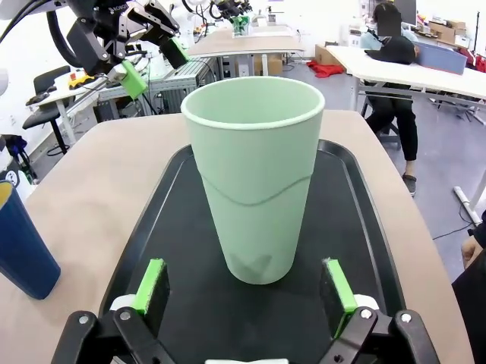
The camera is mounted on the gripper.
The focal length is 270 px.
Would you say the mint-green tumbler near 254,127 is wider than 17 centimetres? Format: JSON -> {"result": false}
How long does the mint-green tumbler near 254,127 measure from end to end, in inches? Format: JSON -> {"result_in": 5.9}
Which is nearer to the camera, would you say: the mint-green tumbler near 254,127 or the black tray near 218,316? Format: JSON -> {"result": "mint-green tumbler"}
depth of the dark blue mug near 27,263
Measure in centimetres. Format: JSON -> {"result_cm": 20.2}
